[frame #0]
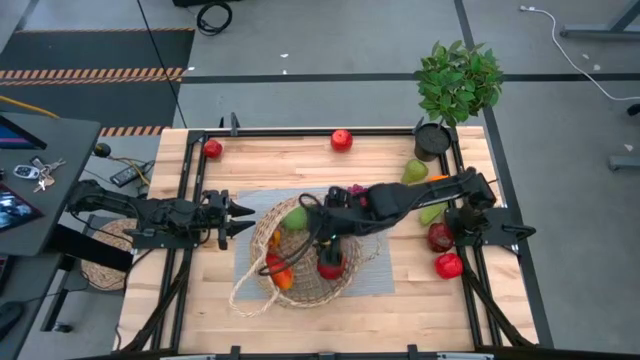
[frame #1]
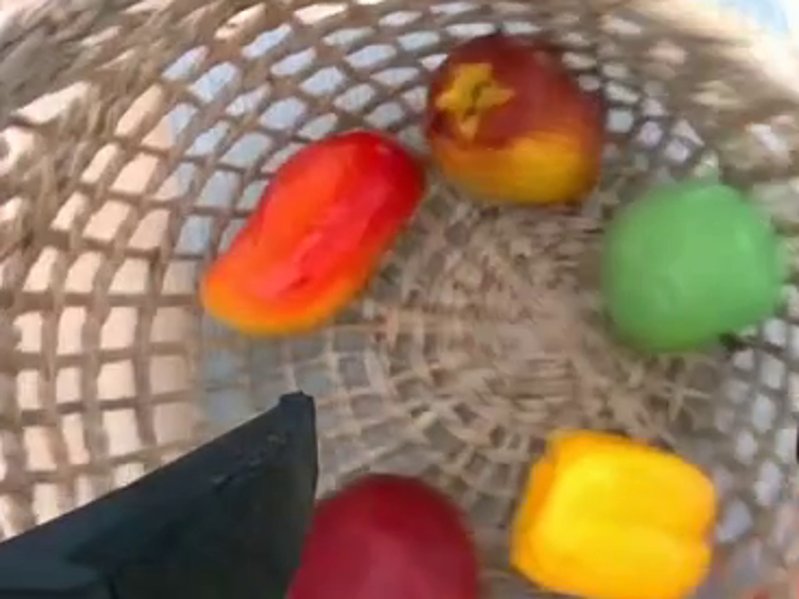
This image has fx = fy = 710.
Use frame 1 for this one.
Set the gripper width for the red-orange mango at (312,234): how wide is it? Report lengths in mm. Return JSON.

{"value_mm": 55}

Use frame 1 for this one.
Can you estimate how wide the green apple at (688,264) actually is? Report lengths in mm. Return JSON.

{"value_mm": 78}

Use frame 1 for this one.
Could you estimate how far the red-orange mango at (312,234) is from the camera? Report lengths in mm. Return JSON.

{"value_mm": 292}

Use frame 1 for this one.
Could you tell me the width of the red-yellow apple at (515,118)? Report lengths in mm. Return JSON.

{"value_mm": 76}

